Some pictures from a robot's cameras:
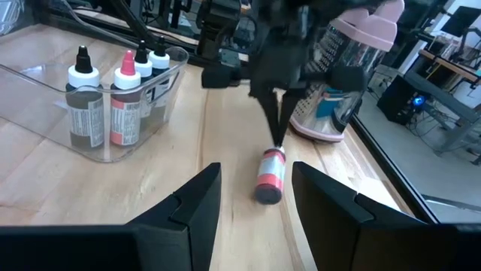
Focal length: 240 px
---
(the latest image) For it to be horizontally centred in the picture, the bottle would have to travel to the right.
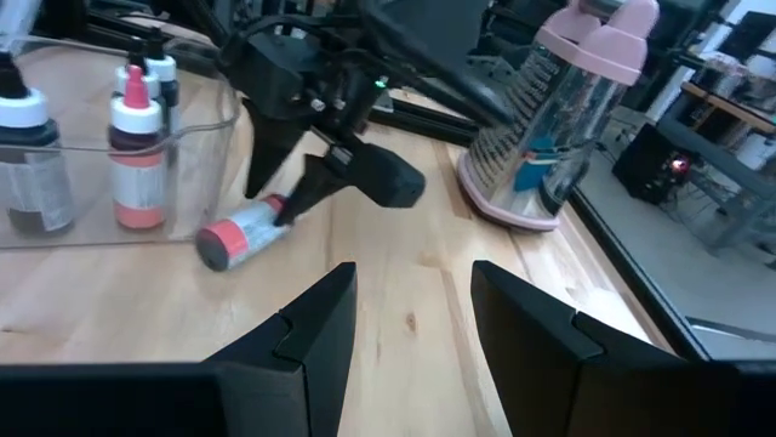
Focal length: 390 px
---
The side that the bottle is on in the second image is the left.
